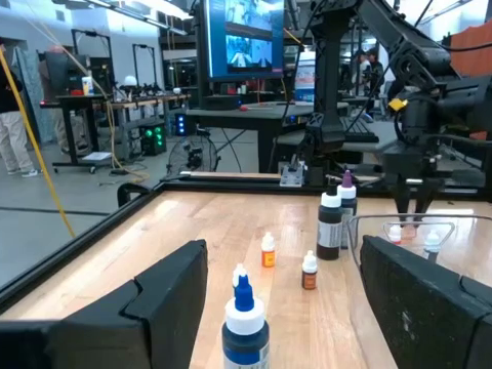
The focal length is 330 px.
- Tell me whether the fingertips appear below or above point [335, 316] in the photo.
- above
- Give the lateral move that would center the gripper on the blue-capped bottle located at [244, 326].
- 0.015 m to the left
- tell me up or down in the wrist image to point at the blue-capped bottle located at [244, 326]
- down
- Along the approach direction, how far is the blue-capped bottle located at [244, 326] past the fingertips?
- 0.084 m
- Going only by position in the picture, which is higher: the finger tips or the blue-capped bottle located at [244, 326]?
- the finger tips
